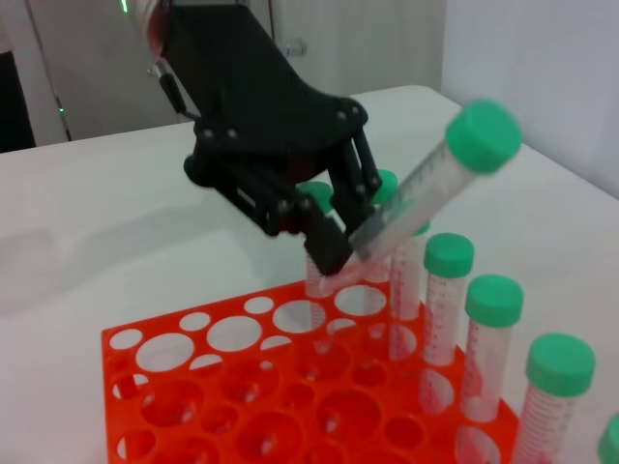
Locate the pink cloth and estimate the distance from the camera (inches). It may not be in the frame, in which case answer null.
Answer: null
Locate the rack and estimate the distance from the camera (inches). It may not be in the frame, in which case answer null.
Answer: (x=145, y=386), 11.3 in
